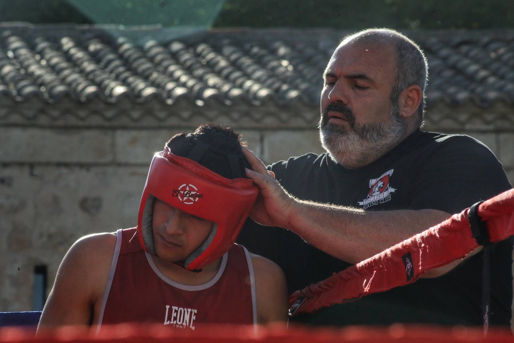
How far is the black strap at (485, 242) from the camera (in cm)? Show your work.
Edge pixels: (472, 205), (488, 327)
Actual span ≈ 31.1 cm
Apparent span = √((488 - 472)² + (327 - 205)²) = 123 px
Focal length ≈ 1250 px
Depth = focal length · actual span / apparent span = 1250 · 31.1 / 123 = 316.1 cm
